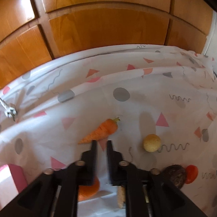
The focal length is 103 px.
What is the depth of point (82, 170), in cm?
7.3
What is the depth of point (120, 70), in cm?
21.2
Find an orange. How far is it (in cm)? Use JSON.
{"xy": [88, 189], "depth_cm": 8.8}
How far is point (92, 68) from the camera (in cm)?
21.6
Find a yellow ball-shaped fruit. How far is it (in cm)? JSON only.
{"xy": [151, 143], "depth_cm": 12.2}
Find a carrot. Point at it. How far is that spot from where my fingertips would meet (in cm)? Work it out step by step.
Where the fingertips would meet: pixel (100, 142), depth ≈ 13.1 cm
Carrot: pixel (100, 130), depth ≈ 14.3 cm
Ahead = object depth - fingertip depth = 14.3 - 13.1 = 1.2 cm
Right of the fingertips ≈ 0.0 cm
Down from the fingertips ≈ -1.4 cm
Distance = √(ahead² + right² + down²) = √(1.2² + 0.0² + (-1.4)²) = 1.8 cm
